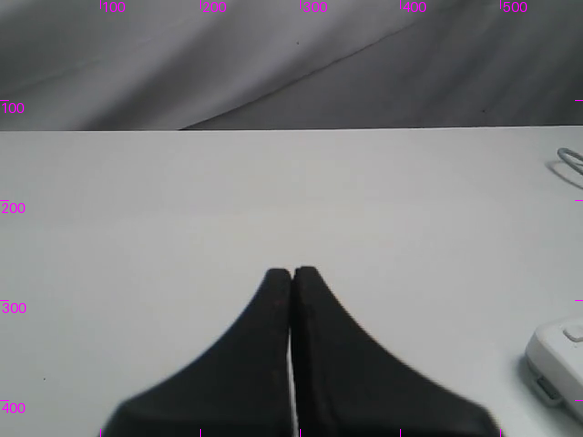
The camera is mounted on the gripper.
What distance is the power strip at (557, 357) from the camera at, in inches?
11.8
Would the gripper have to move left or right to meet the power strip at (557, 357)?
right
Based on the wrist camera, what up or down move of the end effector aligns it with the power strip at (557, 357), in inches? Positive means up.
-5.2
